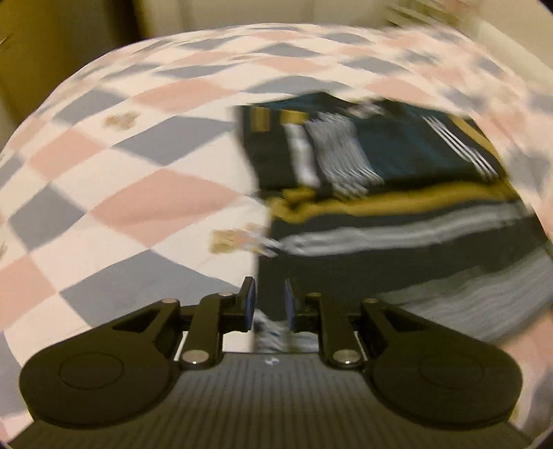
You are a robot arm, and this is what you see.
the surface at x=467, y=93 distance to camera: 47 cm.
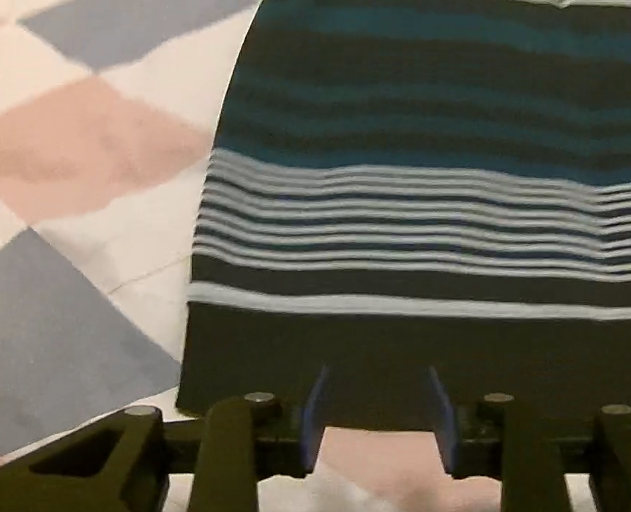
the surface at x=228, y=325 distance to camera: 27 cm.
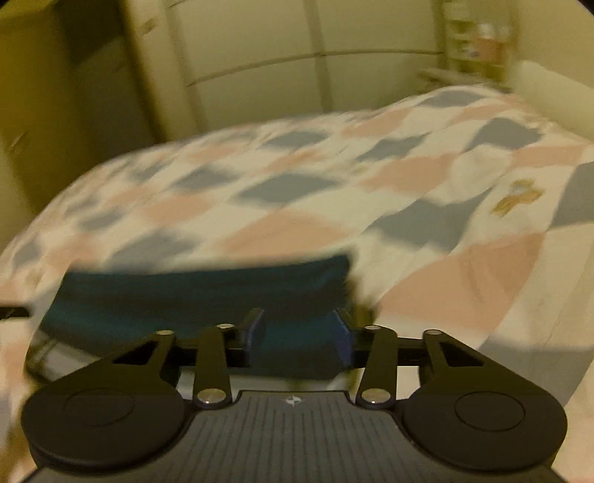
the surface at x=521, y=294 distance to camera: 20 cm.
